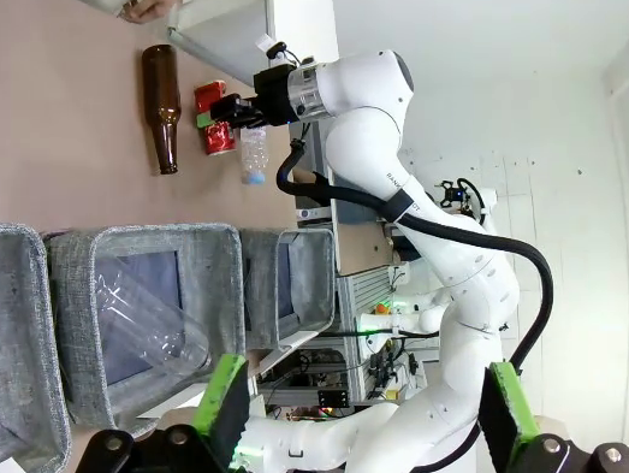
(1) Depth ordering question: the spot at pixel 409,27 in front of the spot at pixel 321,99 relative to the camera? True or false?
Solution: false
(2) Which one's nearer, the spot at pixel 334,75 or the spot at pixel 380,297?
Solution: the spot at pixel 334,75
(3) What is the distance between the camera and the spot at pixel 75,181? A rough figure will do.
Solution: 48 centimetres
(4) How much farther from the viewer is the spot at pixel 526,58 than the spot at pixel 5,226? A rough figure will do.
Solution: 263 centimetres
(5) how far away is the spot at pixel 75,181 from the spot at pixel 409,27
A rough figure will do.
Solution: 282 centimetres
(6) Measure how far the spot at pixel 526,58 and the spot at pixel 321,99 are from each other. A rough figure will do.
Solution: 304 centimetres
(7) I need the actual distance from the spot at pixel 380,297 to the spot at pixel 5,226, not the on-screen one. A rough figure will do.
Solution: 243 centimetres
